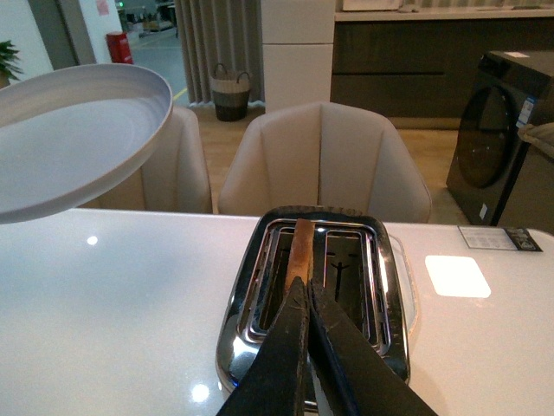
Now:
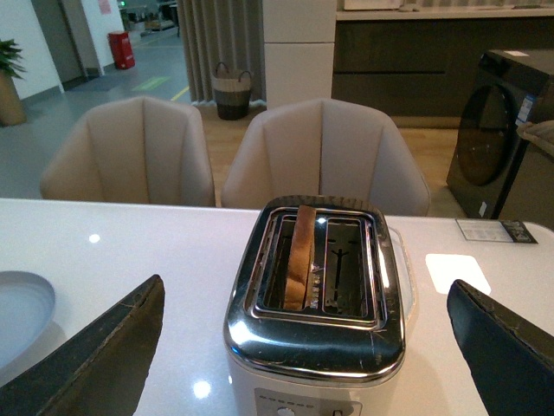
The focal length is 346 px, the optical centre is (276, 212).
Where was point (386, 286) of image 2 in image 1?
[389, 306]
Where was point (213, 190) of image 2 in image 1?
[210, 194]
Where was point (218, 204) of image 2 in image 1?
[215, 210]
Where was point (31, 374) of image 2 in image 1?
on the gripper
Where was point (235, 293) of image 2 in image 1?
[229, 313]
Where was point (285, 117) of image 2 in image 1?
[283, 121]
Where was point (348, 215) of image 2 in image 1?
[348, 227]
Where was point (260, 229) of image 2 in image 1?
[256, 243]
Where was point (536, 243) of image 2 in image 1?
[541, 251]
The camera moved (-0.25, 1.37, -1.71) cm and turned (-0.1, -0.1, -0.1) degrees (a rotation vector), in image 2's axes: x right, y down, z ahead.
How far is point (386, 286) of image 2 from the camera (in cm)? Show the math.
In image 1: (389, 306)
Lens distortion: small
Without the rotation = (389, 306) rotated by (0.1, 0.1, 0.1) degrees = (389, 306)
Parallax in y = 306 - 286 = 20 px
Pixels from centre = 306 - 212 = 94 px
Depth = (focal length * move down - pixels from centre * move ahead) / parallax = (346 * 1.37 - 94 * (-1.71)) / 20 = (474.02 - (-160.74)) / 20 = 634.76 / 20 = 31.7 cm
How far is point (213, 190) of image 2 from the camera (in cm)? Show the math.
In image 1: (210, 194)
Lens distortion: small
Without the rotation = (210, 194) rotated by (0.1, 0.1, 0.1) degrees = (211, 193)
Parallax in y = 193 - 190 = 3 px, too small to triangulate
Depth by eye: about 89.1 cm
